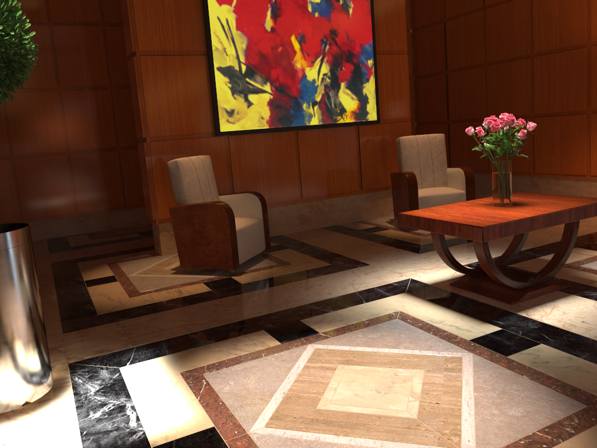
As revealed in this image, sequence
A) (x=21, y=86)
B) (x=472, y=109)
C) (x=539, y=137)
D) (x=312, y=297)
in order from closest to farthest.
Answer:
(x=21, y=86)
(x=312, y=297)
(x=539, y=137)
(x=472, y=109)

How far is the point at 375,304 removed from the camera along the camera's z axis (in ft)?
10.7

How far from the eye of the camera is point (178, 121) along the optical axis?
5039 mm

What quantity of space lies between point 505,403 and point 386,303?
1277mm

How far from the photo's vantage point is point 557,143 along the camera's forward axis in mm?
6752

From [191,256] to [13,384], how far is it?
2.11 m

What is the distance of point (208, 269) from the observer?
14.6 ft

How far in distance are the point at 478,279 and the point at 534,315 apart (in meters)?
0.60

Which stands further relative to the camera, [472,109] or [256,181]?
[472,109]

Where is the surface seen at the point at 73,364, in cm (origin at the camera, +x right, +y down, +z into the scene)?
(-118, 85, 271)

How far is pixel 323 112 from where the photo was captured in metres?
5.69

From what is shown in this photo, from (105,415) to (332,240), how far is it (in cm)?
329

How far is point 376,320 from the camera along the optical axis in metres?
2.99

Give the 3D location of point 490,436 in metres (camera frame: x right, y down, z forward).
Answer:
(0.68, 0.83, 1.83)

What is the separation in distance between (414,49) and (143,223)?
5.39 metres

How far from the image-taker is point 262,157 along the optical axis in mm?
5473

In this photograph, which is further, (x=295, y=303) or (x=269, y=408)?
(x=295, y=303)

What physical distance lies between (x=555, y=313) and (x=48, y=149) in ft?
19.6

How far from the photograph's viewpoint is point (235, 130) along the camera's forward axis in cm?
525

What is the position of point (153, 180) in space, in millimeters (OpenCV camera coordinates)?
(-1402, -220, 4998)

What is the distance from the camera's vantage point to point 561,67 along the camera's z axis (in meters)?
6.56

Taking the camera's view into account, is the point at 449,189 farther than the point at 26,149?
No

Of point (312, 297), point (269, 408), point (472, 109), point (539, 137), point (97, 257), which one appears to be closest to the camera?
point (269, 408)
